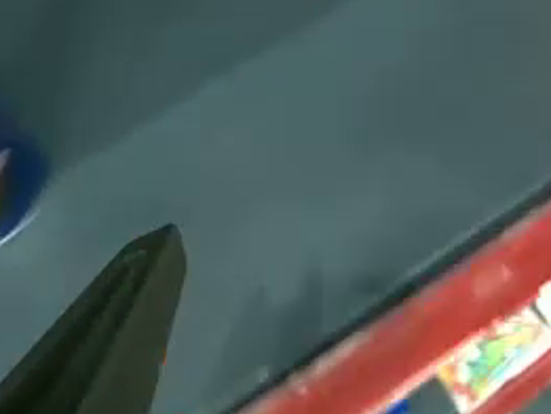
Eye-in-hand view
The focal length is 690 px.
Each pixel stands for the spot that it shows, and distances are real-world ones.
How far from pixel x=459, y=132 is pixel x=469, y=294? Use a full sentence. In the real scene, pixel x=469, y=294 and pixel x=459, y=132 are separated by 2.9 inches, point to point.
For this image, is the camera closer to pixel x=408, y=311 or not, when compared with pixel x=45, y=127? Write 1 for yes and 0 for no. 1
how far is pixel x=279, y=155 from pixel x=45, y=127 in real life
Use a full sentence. Pixel x=45, y=127 and pixel x=279, y=155 are 4.5 inches apart.
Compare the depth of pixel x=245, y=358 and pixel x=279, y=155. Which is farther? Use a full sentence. Out of pixel x=245, y=358 and pixel x=279, y=155, the one further from the camera is pixel x=279, y=155.
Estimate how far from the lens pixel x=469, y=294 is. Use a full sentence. The estimated depth of pixel x=469, y=294 from the camera is 10.7 inches.
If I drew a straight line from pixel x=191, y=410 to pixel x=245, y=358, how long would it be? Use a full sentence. From pixel x=191, y=410 to pixel x=245, y=358 it is 1.1 inches.
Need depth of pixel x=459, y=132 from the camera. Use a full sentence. By my estimate, pixel x=459, y=132 is 11.8 inches from the camera.
